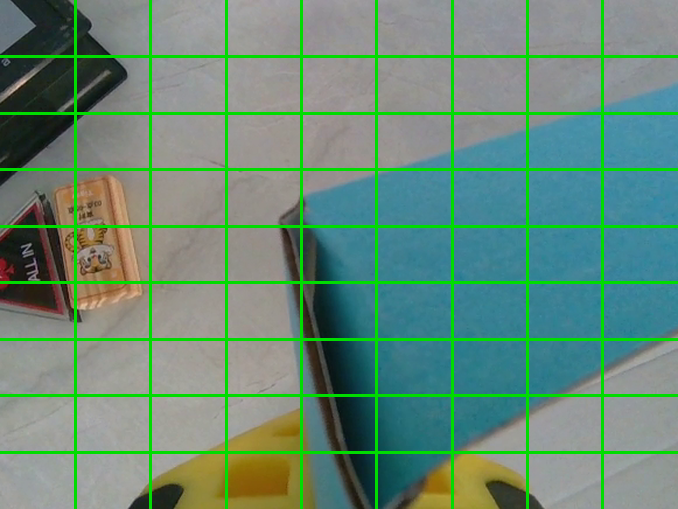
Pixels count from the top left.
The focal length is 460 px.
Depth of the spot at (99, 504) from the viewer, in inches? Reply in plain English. The spot at (99, 504) is at a depth of 8.0in.
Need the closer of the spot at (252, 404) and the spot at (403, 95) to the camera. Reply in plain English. Between the spot at (403, 95) and the spot at (252, 404), the nearer to the camera turns out to be the spot at (252, 404).
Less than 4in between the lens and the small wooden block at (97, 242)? No.
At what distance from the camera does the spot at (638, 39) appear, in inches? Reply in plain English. The depth of the spot at (638, 39) is 10.1in.
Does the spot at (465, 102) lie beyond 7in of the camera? Yes.
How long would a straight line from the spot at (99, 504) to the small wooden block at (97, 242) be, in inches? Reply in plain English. A string stretched from the spot at (99, 504) to the small wooden block at (97, 242) would measure 4.7in.
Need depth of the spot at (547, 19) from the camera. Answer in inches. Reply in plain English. Relative to the camera, the spot at (547, 19) sits at a depth of 10.2in.
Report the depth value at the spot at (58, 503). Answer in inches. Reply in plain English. The camera sees the spot at (58, 503) at a depth of 8.0in.
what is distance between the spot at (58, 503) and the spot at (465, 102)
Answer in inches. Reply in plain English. The Euclidean distance from the spot at (58, 503) to the spot at (465, 102) measures 11.0in.
